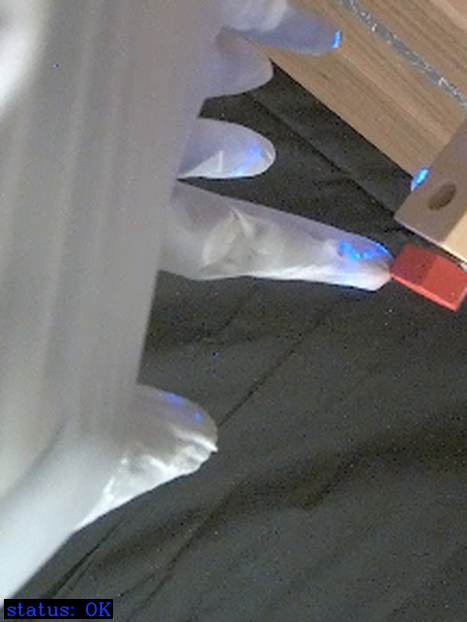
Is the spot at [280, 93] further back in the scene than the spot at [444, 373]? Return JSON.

{"answer": false}

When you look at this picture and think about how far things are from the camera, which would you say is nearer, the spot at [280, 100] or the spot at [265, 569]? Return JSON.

{"answer": "spot at [280, 100]"}

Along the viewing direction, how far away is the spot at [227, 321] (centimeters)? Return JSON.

{"answer_cm": 67.2}

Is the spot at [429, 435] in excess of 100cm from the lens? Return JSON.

{"answer": false}

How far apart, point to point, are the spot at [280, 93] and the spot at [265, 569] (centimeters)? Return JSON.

{"answer_cm": 66.0}

